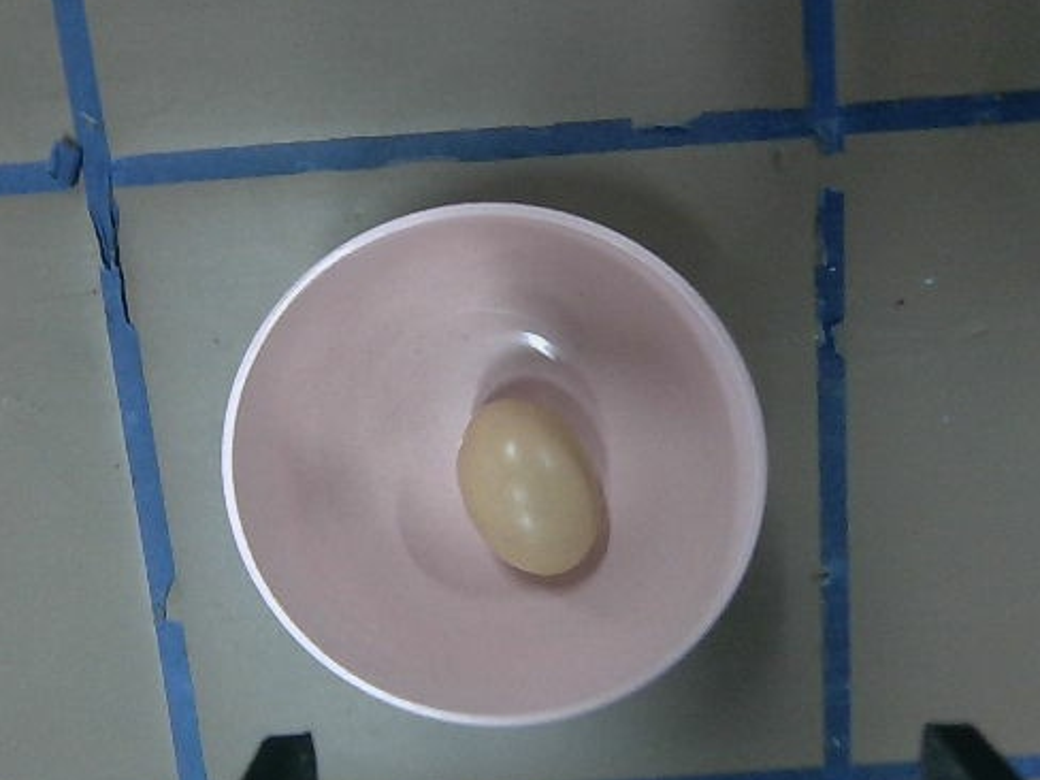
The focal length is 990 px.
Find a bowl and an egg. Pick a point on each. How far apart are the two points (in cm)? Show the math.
Bowl: at (455, 307), depth ≈ 32.2 cm
Egg: at (525, 474), depth ≈ 30.7 cm
Offset across the image ≈ 5.8 cm
Depth offset = 32.2 - 30.7 = 1.5 cm
Distance = √(offset across the image² + depth offset²) = √(5.8² + 1.5²) = 6.0 cm
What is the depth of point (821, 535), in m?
0.348
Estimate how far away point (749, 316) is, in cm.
33.1
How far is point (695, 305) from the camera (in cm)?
26.3
